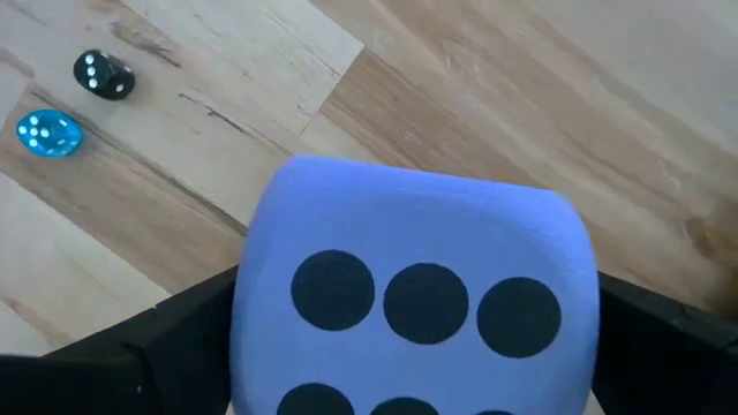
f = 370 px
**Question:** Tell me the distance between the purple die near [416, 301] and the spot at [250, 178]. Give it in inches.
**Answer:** 4.2 in

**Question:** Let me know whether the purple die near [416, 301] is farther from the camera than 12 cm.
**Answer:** No

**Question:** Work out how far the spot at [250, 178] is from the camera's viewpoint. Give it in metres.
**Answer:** 0.152 m

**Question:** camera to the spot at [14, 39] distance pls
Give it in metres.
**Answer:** 0.148 m

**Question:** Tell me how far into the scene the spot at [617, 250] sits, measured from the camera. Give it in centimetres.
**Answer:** 15.3 cm

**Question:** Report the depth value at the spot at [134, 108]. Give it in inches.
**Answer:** 5.9 in

